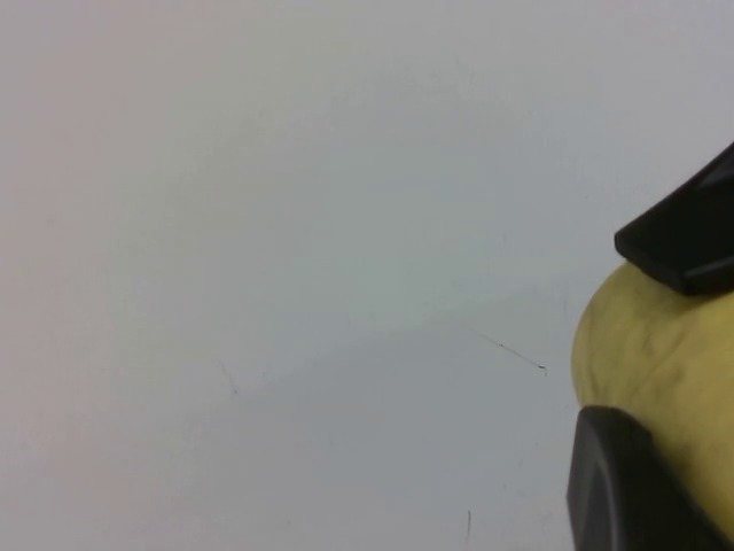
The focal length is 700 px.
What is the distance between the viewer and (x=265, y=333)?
51.6 centimetres

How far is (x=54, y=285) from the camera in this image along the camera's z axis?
1.573 ft

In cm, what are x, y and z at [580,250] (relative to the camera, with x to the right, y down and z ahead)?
(16.2, -2.4, 53.8)

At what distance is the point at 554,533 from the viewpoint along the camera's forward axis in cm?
60.7

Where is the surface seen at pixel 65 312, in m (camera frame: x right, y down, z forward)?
(-0.209, 0.021, 0.484)

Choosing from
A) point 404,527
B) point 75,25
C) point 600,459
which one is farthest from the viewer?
point 404,527

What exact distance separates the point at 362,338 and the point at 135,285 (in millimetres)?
168

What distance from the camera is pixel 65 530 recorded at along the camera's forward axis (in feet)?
1.694

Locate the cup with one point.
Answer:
[664,369]

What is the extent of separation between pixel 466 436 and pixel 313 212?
0.726 feet

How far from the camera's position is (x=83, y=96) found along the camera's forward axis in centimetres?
45.6

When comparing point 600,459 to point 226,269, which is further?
point 226,269

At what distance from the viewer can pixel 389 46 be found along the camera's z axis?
48.2cm

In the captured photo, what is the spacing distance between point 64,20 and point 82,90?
43mm

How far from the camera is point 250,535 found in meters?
0.543

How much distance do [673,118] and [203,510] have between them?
0.456m

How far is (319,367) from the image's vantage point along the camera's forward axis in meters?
0.533

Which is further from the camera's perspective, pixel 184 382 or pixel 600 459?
pixel 184 382
